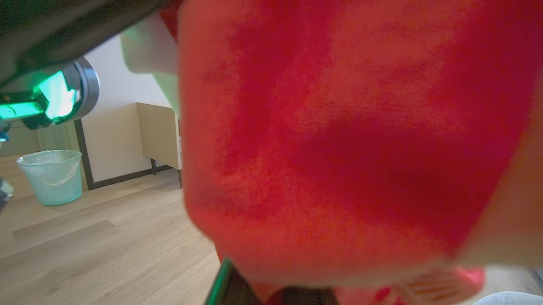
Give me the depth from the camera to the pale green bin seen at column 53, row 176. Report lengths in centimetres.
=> Maybe 101.5 centimetres.
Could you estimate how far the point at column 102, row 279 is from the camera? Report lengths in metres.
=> About 0.686 metres.
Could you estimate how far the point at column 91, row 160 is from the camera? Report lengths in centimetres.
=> Looks like 121.3 centimetres.
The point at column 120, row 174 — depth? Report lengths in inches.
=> Looks like 53.1 inches.
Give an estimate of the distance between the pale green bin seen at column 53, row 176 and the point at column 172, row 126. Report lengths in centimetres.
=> Roughly 62.4 centimetres in a straight line.
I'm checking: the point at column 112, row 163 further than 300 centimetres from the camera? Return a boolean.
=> False
